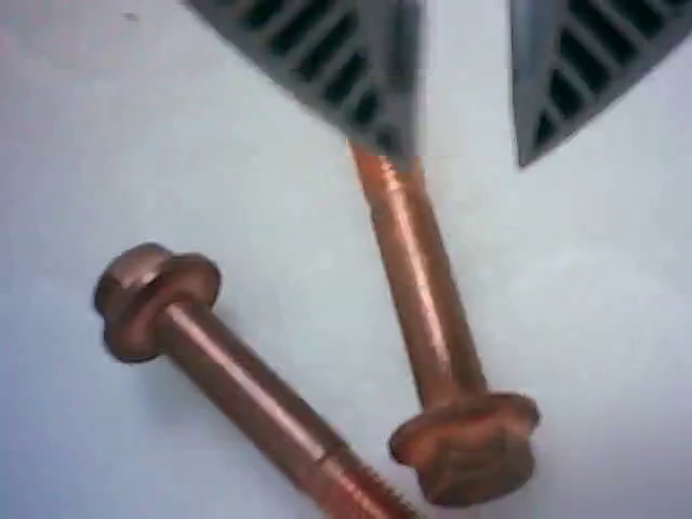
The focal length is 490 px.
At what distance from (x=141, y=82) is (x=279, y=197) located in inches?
2.06

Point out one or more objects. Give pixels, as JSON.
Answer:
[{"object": "bolt", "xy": [431, 325]}]

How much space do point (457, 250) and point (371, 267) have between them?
1.26 inches

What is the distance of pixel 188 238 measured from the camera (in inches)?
6.36

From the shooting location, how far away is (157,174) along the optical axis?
15.3 cm

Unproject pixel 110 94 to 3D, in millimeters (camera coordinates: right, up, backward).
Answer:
(-65, 46, -144)

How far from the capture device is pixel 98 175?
5.95 inches

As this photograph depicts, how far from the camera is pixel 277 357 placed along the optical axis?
0.596 ft

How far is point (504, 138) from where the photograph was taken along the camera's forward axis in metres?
0.166

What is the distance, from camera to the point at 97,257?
0.160m

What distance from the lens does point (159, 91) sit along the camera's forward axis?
145 millimetres

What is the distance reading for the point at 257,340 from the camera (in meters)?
0.178

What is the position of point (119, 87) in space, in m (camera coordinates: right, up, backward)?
(-0.062, 0.048, -0.144)
